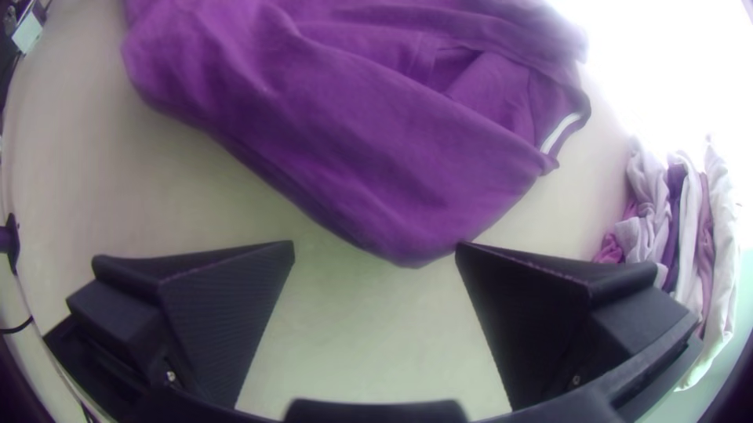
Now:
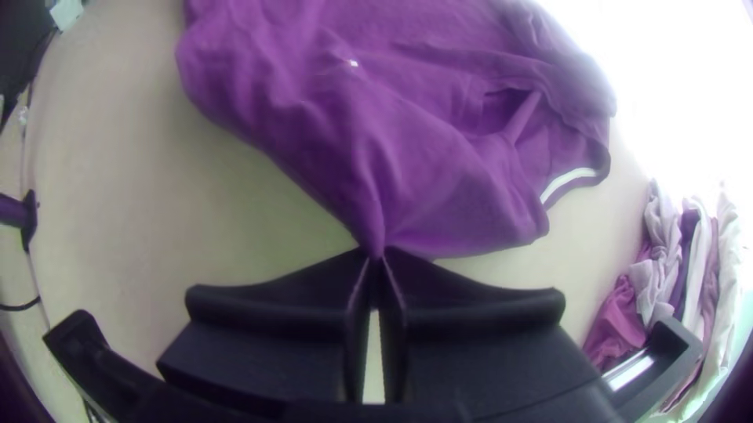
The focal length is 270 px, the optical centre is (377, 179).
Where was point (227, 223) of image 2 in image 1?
[174, 211]
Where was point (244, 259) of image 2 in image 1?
[192, 245]
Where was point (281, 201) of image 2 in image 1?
[221, 182]
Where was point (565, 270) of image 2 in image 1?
[541, 232]
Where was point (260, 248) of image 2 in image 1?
[205, 232]
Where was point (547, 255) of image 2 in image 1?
[517, 217]
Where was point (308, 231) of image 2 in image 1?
[249, 210]
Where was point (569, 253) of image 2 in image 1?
[544, 213]
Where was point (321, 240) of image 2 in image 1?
[262, 217]
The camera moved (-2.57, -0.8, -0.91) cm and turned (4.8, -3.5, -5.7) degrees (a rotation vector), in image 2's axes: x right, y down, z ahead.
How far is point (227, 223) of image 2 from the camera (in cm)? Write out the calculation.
Same point in image 1: (174, 211)
Lens distortion: too large to triangulate
Depth ≈ 14.0 cm
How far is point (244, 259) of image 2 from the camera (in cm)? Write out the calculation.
Same point in image 1: (192, 245)
Lens distortion: too large to triangulate
Depth ≈ 13.7 cm
